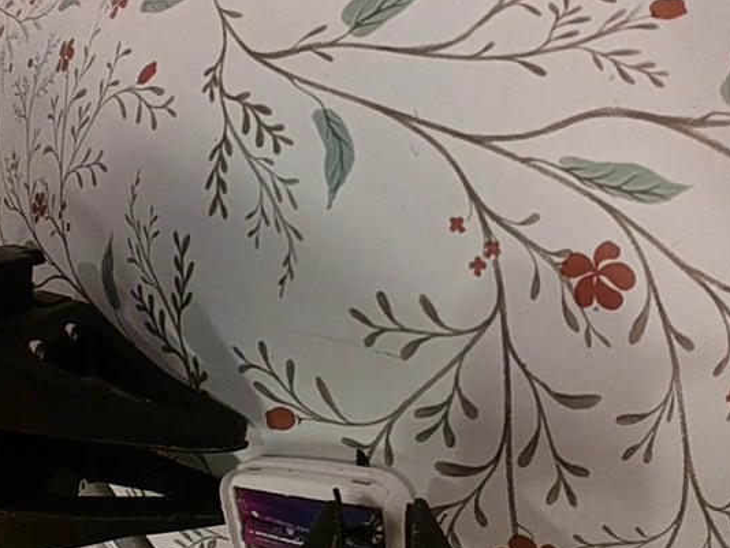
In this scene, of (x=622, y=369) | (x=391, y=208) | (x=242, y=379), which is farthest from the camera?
(x=242, y=379)

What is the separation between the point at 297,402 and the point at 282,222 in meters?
0.05

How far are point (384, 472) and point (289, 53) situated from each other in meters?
0.12

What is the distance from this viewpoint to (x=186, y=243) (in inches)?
5.58

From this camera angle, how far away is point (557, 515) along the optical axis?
0.10m

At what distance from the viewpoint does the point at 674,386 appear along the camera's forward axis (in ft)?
0.28

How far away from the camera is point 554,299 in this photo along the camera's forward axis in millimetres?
96

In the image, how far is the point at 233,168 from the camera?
0.437 ft

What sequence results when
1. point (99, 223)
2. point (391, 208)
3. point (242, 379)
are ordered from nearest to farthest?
point (391, 208)
point (242, 379)
point (99, 223)

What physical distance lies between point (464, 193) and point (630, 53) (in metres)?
0.05

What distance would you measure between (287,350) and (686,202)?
106 millimetres

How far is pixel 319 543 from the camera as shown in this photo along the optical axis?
2.84 inches

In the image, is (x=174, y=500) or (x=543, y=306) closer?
(x=543, y=306)

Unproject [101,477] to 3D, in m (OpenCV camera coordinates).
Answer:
(-0.096, 0.074, 0.140)

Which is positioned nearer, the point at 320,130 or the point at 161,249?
the point at 320,130

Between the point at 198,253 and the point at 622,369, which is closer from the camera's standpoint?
the point at 622,369

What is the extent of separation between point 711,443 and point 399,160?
10.0cm

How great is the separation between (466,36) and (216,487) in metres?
0.15

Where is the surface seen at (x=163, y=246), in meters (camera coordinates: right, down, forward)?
(-0.068, -0.009, 0.147)

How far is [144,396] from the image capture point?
0.13 meters

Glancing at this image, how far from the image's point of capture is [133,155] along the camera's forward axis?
15.5 cm

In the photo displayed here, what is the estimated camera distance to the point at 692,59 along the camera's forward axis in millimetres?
80

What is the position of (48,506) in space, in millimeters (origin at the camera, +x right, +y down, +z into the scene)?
(-90, 66, 100)
